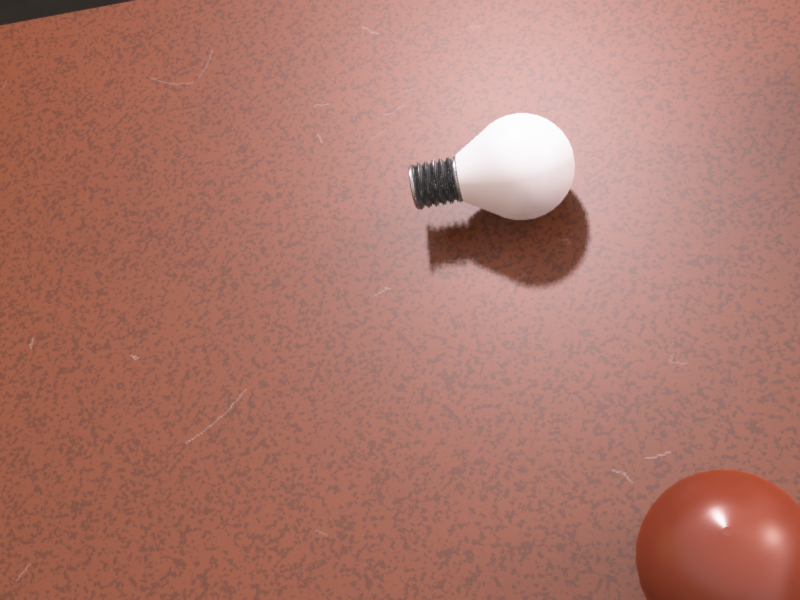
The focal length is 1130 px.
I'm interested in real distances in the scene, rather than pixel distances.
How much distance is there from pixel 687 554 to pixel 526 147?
0.12m

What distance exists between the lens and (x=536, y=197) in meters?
0.31

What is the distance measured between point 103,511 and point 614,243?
0.16 meters

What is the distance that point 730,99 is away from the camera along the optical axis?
1.106ft

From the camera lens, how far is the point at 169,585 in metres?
0.30

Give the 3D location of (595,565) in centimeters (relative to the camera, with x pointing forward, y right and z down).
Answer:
(27.8, 4.8, 6.5)

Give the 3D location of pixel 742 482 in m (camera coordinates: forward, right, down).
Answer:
(0.244, 0.074, 0.039)

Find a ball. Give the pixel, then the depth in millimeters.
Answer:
(720, 540), 235 millimeters

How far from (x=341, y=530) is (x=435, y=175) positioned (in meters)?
0.10

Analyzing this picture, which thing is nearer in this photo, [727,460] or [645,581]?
[645,581]

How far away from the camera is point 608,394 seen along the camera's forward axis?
0.30m

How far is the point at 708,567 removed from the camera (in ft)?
0.77

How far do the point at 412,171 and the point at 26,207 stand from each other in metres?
0.14

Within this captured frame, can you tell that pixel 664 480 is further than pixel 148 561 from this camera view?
No

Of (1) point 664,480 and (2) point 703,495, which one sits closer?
(2) point 703,495

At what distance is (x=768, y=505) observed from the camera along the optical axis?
239 mm

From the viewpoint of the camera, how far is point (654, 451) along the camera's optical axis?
28.9 centimetres

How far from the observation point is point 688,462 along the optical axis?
285 mm
